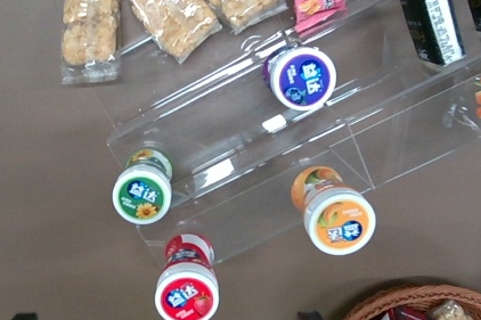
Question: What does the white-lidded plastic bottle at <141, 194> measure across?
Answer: 5.3 cm

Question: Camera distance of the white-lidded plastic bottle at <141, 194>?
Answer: 41.1 cm

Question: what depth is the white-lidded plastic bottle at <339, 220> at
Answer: 35.2 cm

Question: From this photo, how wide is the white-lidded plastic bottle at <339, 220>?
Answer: 5.0 cm

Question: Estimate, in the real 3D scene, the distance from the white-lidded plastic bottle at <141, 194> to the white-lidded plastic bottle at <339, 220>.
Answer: 17.7 cm

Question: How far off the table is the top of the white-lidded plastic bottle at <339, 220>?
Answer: 23.1 cm

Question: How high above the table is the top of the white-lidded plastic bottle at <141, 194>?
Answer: 17.1 cm

